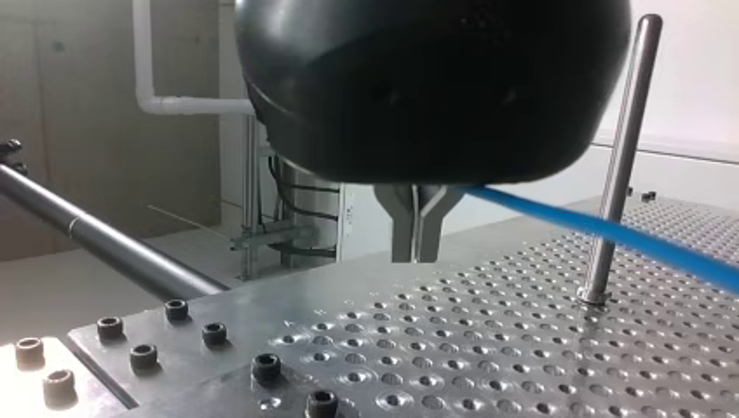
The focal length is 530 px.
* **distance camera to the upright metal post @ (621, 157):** 29 centimetres
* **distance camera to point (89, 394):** 18 centimetres
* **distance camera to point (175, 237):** 239 centimetres
